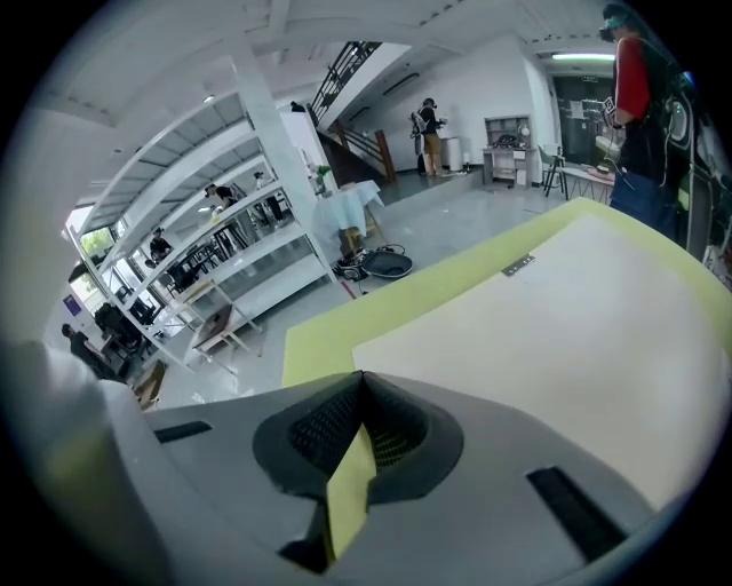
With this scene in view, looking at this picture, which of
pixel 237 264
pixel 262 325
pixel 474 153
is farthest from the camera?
pixel 474 153

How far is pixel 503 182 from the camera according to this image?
2.766m

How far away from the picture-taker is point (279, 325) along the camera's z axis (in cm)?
154.8

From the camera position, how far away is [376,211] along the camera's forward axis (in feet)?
7.404

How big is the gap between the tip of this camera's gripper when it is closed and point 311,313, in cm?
151.8

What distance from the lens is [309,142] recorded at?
306.0 cm

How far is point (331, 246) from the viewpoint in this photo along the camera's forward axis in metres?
1.969

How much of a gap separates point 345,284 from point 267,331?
0.908m

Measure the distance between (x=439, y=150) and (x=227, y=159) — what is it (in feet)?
14.186

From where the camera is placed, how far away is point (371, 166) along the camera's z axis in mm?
4485

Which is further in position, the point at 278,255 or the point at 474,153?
the point at 474,153

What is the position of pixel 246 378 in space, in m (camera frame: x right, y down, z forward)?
(-0.970, 0.718, 1.190)

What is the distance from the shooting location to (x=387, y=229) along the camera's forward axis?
239.5 cm

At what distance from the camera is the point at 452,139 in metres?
2.855

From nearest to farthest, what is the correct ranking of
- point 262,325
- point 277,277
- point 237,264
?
point 237,264, point 262,325, point 277,277

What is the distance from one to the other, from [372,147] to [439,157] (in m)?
2.019

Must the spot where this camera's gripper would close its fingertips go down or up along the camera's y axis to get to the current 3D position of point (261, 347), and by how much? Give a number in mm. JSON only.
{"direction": "down", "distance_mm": 453}

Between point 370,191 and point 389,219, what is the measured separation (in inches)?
34.62

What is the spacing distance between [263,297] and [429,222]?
89.65 inches

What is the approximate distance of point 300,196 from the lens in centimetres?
164.5

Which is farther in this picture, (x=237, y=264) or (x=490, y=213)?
(x=490, y=213)

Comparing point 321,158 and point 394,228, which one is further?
point 321,158

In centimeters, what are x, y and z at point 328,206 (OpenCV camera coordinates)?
(-34.5, -84.8, 160.7)

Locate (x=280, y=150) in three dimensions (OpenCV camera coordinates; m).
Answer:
(-0.832, -1.423, 1.361)

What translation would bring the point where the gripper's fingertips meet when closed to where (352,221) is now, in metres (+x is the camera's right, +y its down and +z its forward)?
(-0.099, -0.751, 1.542)

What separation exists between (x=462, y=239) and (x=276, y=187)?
5.987 ft

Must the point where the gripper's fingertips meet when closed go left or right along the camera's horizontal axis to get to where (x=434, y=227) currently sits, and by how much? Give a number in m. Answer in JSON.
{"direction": "right", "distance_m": 0.908}
